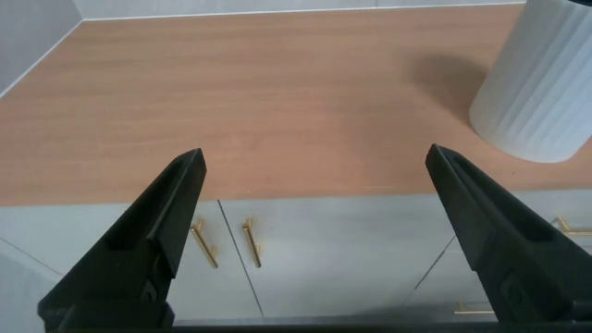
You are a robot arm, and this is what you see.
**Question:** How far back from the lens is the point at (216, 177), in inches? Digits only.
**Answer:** 16.8

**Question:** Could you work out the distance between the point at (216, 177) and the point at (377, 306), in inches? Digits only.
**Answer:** 32.7

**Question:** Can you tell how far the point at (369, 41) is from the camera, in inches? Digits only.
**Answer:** 26.9

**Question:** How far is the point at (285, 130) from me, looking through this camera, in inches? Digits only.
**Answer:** 19.2

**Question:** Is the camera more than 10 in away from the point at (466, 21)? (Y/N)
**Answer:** Y

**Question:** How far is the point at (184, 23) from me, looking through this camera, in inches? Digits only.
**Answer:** 29.6

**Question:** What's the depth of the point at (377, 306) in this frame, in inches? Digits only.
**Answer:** 39.8

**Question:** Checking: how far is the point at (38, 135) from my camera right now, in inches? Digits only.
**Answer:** 19.4

